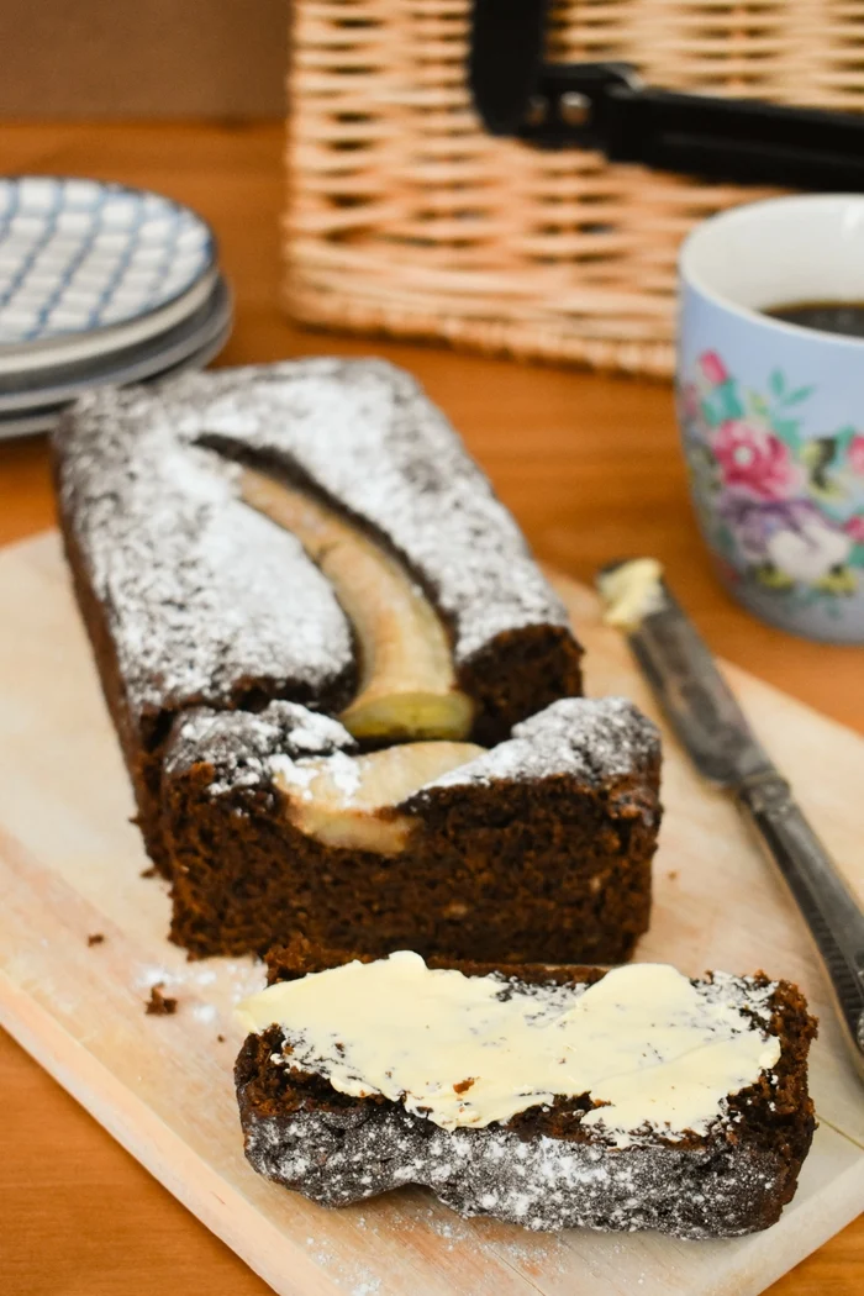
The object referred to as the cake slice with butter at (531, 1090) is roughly ten centimetres long.
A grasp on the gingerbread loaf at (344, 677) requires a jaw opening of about ten centimetres.
